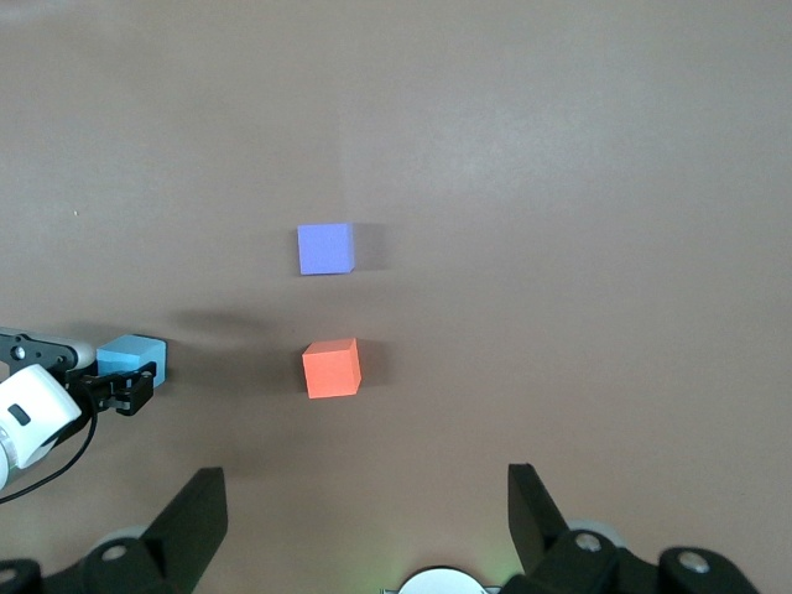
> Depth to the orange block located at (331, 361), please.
615 mm
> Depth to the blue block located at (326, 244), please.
584 mm
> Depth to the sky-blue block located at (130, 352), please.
611 mm
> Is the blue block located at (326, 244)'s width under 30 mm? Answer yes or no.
no
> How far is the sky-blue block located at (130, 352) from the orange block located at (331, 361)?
258 mm
